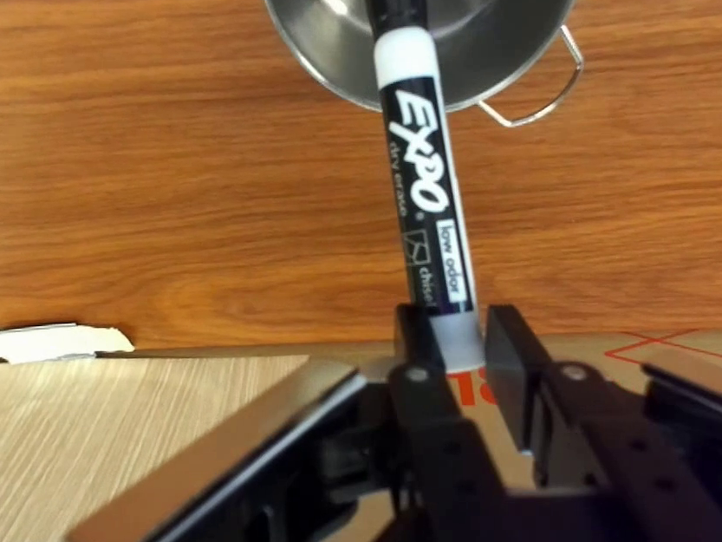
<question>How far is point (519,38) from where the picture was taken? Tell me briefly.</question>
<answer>Point (519,38) has a depth from the camera of 21.8 centimetres.</answer>
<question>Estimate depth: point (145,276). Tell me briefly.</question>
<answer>Measured from the camera, point (145,276) is 35.8 centimetres away.</answer>
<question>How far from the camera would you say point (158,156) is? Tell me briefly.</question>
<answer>The range from the camera to point (158,156) is 31.2 centimetres.</answer>
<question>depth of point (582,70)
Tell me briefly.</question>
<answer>The camera sees point (582,70) at a depth of 27.6 centimetres.</answer>
